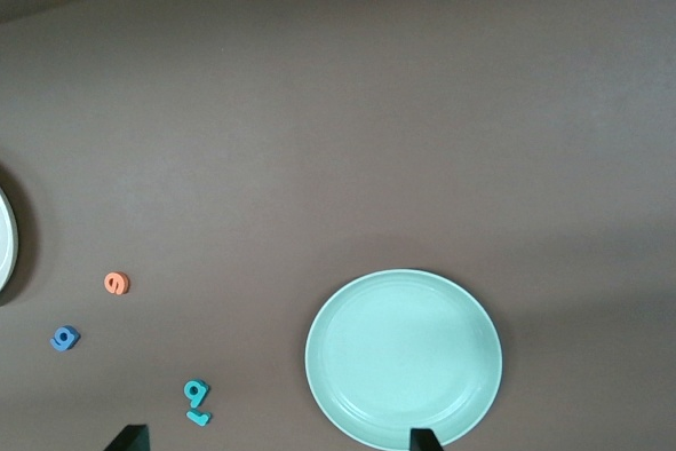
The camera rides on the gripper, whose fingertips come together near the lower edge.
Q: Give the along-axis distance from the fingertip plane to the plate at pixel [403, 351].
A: 30.3 cm
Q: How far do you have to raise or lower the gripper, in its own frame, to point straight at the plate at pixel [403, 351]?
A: Down 5.6 cm
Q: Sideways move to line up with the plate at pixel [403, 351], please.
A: Right 11.0 cm
